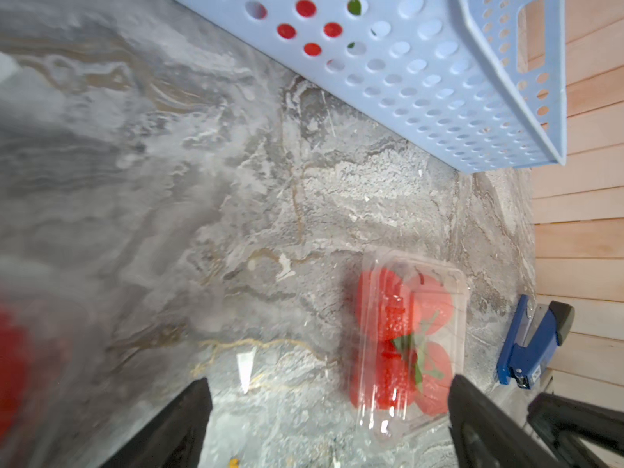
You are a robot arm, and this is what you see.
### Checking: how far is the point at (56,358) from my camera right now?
About 3.6 inches

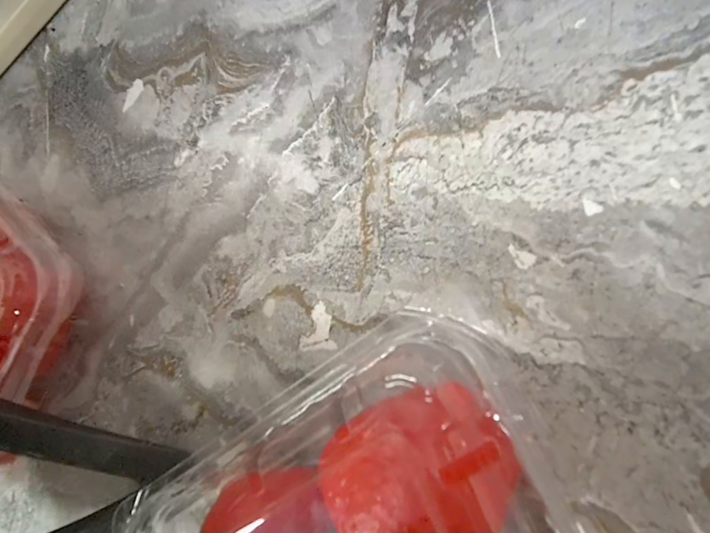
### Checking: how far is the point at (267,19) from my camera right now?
About 7.6 inches

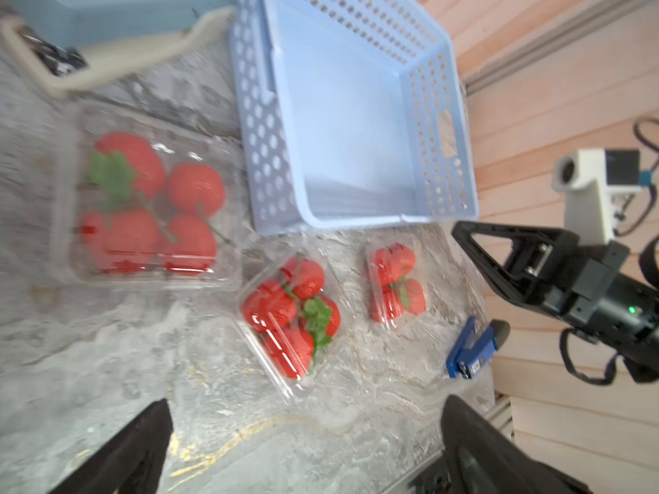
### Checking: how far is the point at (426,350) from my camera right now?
About 16.8 inches

